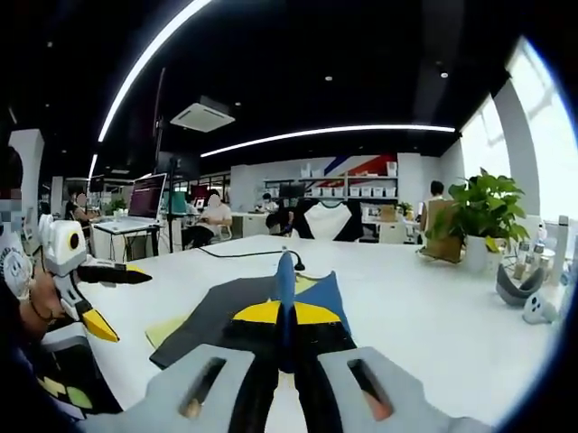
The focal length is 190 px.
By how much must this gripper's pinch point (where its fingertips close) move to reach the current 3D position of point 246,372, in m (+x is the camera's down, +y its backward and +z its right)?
(-0.007, 0.084, -0.024)

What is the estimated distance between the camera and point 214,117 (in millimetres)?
2874

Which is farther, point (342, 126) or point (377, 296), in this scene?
point (342, 126)

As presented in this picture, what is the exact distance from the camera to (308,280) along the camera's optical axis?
0.504 m

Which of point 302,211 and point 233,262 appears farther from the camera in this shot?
point 302,211

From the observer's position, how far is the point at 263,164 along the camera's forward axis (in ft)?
18.600

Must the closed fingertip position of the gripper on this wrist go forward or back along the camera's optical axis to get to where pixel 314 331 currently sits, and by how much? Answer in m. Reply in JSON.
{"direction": "back", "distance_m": 0.055}

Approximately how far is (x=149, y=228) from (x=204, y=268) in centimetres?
38.1

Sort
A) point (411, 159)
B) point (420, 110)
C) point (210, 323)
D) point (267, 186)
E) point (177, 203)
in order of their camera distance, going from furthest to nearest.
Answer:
point (267, 186)
point (411, 159)
point (420, 110)
point (177, 203)
point (210, 323)

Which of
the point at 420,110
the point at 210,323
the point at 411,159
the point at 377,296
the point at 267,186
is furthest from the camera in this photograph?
the point at 267,186

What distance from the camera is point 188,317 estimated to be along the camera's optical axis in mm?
282

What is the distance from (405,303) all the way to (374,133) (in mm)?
4829

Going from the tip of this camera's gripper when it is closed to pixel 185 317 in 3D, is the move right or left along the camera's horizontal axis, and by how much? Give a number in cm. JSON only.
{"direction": "left", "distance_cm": 19.8}

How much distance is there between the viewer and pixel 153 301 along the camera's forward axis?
307 millimetres

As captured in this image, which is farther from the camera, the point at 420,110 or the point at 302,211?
the point at 420,110

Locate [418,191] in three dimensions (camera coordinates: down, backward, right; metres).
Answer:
(-0.628, -4.097, 3.453)

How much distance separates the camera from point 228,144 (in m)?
4.612

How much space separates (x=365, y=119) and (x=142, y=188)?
12.763ft

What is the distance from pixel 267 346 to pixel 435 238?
2.385ft

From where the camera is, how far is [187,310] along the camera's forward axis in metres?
0.307

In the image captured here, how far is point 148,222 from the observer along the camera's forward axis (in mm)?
716

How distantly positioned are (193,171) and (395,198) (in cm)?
455.4

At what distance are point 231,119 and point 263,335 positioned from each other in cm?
360.1

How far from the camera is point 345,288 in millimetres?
451

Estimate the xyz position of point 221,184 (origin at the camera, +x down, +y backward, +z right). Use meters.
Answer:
(-1.034, -6.005, -2.149)

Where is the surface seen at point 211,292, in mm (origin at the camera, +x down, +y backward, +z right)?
(173, -378, -167)

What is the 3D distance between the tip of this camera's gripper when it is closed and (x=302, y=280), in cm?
40.1
